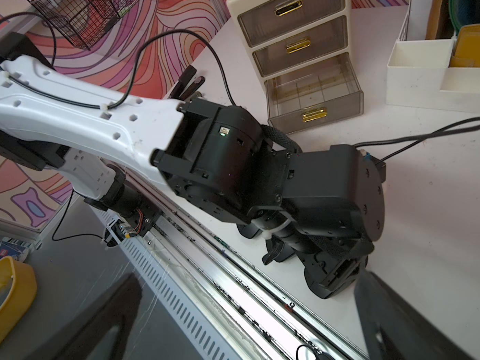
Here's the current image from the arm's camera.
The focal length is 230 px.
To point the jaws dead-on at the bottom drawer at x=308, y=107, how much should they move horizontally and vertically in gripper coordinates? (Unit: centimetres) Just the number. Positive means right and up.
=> (11.1, -4.2)
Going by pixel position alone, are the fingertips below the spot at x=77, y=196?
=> yes
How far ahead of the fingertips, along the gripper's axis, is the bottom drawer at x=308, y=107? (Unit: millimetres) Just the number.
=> 395
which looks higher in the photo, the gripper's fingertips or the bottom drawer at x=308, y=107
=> the bottom drawer at x=308, y=107
